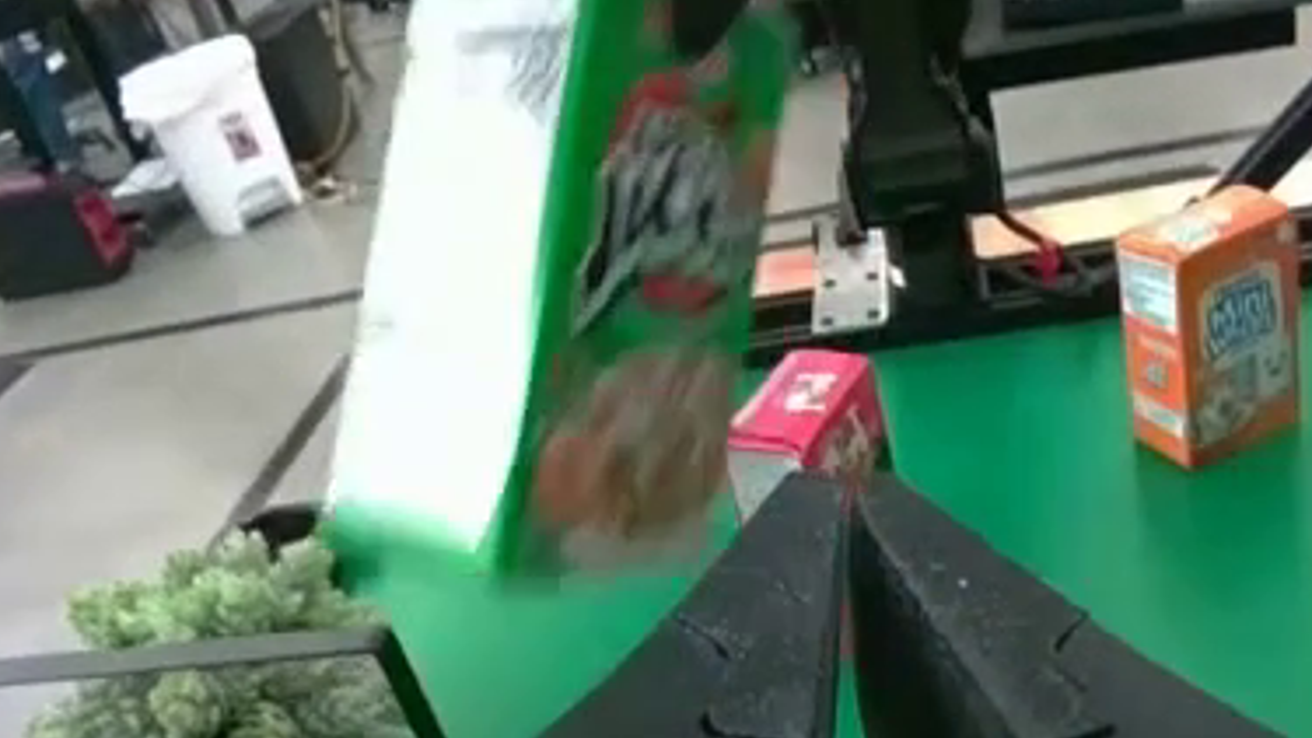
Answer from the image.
So which is further, the plant or the orange box located at x=1205, y=260?

The orange box

How wide should I open the fingers to get around the orange box located at x=1205, y=260 (millimeters)?

82 millimeters

What is the length of the orange box located at x=1205, y=260 at its widest or tallest, whichever is longer (millimeters)?

130 millimeters

depth of the green cereal box located at x=554, y=323
Give it in millimeters.

177 millimeters

